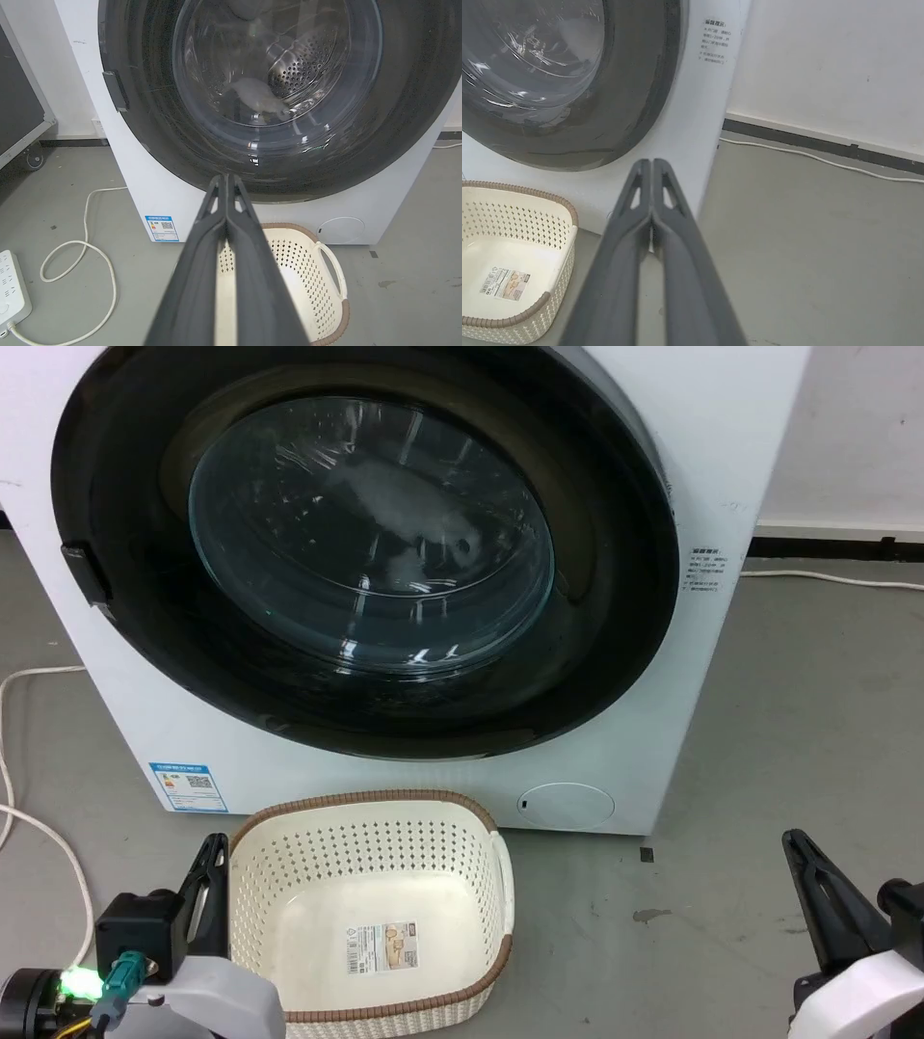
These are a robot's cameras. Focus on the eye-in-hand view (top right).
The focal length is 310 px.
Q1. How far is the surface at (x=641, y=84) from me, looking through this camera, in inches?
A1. Around 12.9 inches.

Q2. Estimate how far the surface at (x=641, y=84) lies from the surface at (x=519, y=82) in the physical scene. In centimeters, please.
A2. They're about 27.0 centimeters apart.

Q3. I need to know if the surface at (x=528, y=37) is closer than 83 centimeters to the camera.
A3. Yes.

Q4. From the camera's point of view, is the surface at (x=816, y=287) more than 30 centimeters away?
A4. Yes.

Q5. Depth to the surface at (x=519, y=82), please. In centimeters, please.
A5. Roughly 46.1 centimeters.

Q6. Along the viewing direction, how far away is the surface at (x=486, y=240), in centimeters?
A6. 60.4 centimeters from the camera.

